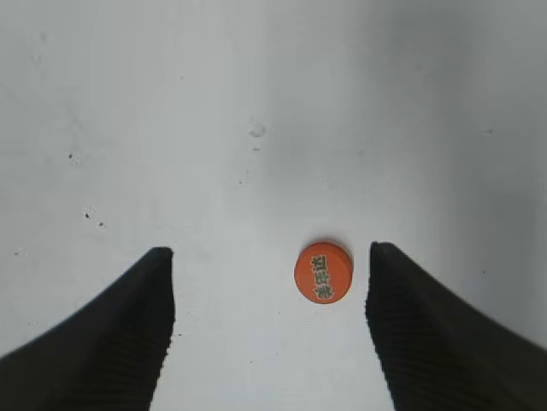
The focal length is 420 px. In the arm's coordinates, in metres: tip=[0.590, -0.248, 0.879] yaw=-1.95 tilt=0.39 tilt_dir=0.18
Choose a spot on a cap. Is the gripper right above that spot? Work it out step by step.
Cap: pixel (323, 271)
Going straight down, the gripper lands at: (307, 220)
Offset right in the image: about 0.009 m
Offset up in the image: about -0.023 m
Image right, in the arm's axes = (cos(yaw), sin(yaw)) = (cos(-1.95), sin(-1.95)) = (-0.370, -0.929)
Image up, in the arm's axes = (-sin(yaw), cos(yaw)) = (0.929, -0.370)
Move = offset right * image right + offset up * image up = 0.009 * (-0.370, -0.929) + (-0.023) * (0.929, -0.370) = (-0.025, 0.000) m
New position = tip + move = (0.590, -0.248) + (-0.025, 0.000) = (0.565, -0.248) m
Distance to move = sqrt((-0.025)^2 + 0.000^2) = 0.025 m
Lined up (within 0.02 m)? 0.025 >= 0.02, so no
